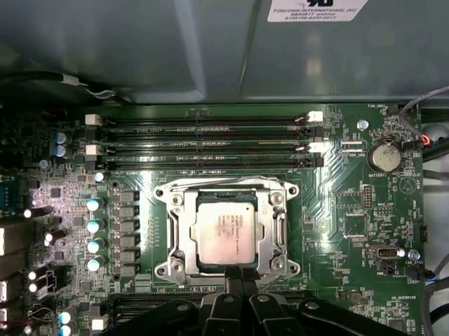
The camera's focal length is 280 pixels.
the cpu cover at column 179, row 238 depth value: 7.5 inches.
the round coin battery at column 384, row 157 width across: 0.9 inches.
the round coin battery at column 384, row 157 observed depth: 7.6 inches.
